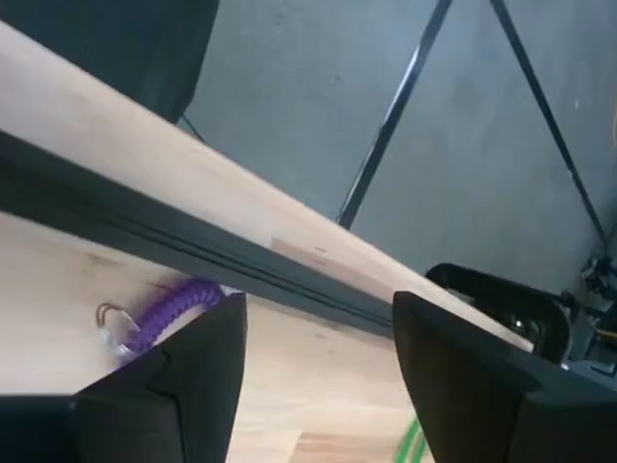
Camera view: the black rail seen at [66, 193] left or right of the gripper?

left

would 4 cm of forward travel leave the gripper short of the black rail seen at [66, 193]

nope

